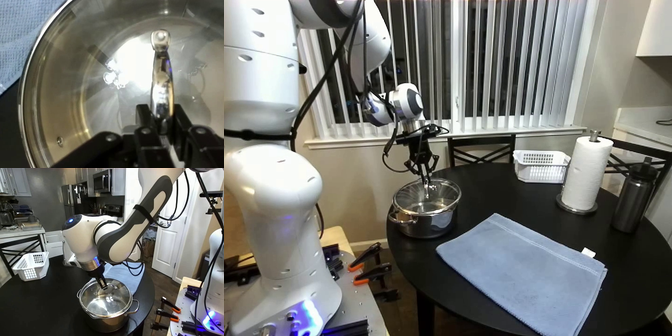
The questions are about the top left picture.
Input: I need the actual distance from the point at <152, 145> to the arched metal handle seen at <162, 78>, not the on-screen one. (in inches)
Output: It comes to 2.3 in.
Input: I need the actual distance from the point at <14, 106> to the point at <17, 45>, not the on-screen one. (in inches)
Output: It comes to 3.4 in.
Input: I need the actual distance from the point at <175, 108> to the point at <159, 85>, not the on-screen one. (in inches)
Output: It comes to 0.7 in.
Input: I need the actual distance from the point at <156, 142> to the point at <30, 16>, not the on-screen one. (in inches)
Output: It comes to 11.9 in.
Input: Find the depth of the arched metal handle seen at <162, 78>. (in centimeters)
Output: I'd say 16.1 cm.
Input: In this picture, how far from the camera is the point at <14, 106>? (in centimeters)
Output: 36.0 cm or so.
